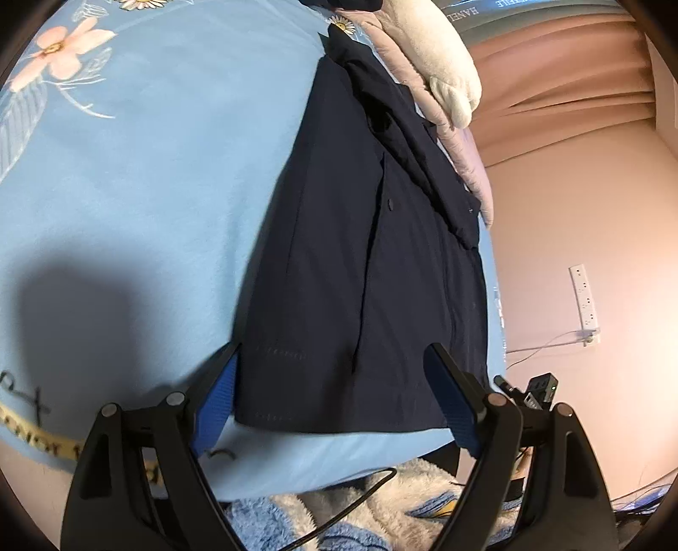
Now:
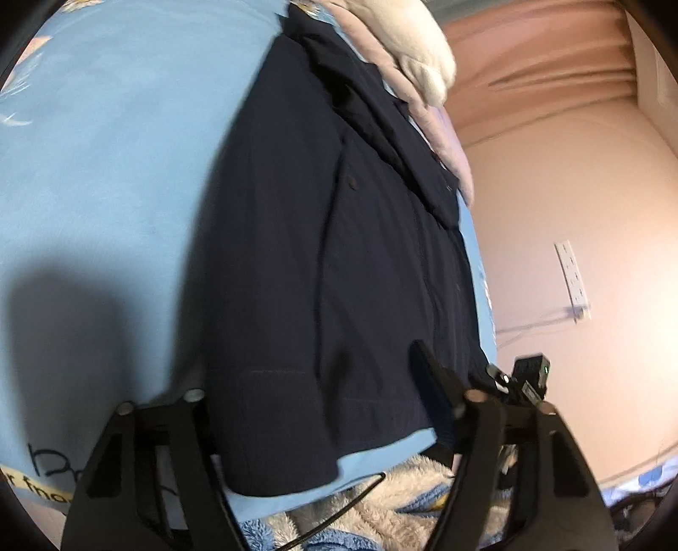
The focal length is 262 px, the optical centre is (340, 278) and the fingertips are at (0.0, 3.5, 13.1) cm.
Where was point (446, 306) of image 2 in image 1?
[463, 320]
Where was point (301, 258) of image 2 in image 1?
[349, 268]
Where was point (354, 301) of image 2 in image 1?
[388, 308]
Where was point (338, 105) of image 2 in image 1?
[378, 131]
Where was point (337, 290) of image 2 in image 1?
[377, 294]
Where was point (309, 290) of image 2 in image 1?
[353, 295]
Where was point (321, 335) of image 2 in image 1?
[363, 329]
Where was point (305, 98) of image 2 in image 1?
[351, 124]
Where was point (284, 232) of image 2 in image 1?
[338, 245]
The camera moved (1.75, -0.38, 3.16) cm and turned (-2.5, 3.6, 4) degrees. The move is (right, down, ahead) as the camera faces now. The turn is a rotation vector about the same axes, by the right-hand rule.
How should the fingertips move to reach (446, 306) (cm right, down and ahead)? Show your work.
In image 1: (463, 320)
Lens distortion: small
Without the rotation = (463, 320) rotated by (2.5, -3.6, -4) degrees = (445, 300)
Parallax in y = 300 − 306 = -6 px, too small to triangulate
Estimated depth ≈ 31.9 cm
Right of the camera ≈ 13.8 cm
Down from the camera ≈ 3.6 cm
Offset = (right, down, depth) − fingertips = (13.8, 3.6, 31.9) − (0.0, 3.5, 13.1) = (13.8, 0.1, 18.8) cm
Between the fingers? no
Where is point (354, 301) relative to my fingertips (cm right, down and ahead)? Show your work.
In image 1: (388, 308)
Lens distortion: too large to triangulate
Estimated depth ≈ 17.0 cm
Right of the camera = (x − centre x) × depth / focal length = (354 − 340) × 17.0 / 262 = 0.9 cm
Down from the camera = (y − centre y) × depth / focal length = (301 − 278) × 17.0 / 262 = 1.5 cm
Offset = (right, down, depth) − fingertips = (0.9, 1.5, 17.0) − (0.0, 3.5, 13.1) = (0.9, -2.0, 3.9) cm
Between the fingers? no
